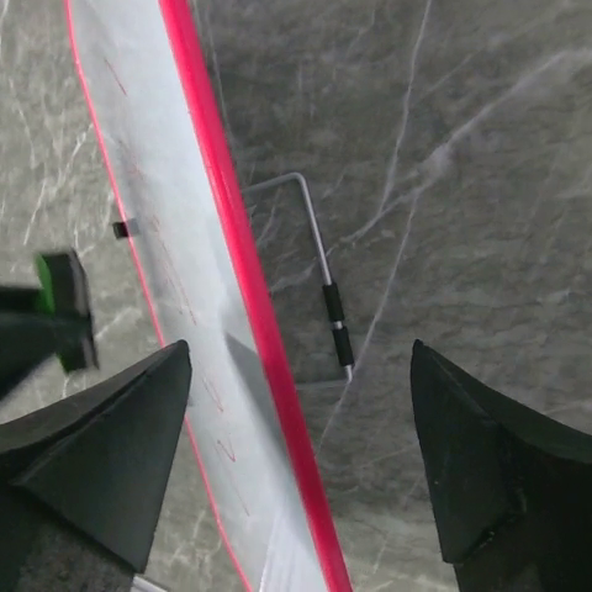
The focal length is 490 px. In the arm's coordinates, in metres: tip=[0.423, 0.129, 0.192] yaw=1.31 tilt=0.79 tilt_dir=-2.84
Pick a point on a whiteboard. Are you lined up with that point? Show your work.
Whiteboard: pixel (139, 64)
Spot straight below the gripper: (298, 353)
Error right in the image ≈ -0.057 m
Error up in the image ≈ 0.089 m
Image right, in the arm's axes = (cos(yaw), sin(yaw)) = (cos(1.31), sin(1.31)) = (0.258, 0.966)
Image up, in the arm's axes = (-sin(yaw), cos(yaw)) = (-0.966, 0.258)
Move = error right · image right + error up · image up = -0.057 · (0.258, 0.966) + 0.089 · (-0.966, 0.258) = (-0.101, -0.032) m
Target = tip + move = (0.423, 0.129) + (-0.101, -0.032) = (0.322, 0.097) m
Distance to move = √((-0.101)² + (-0.032)²) = 0.106 m
Lined up (within 0.02 m)? 0.106 ≥ 0.02, so no
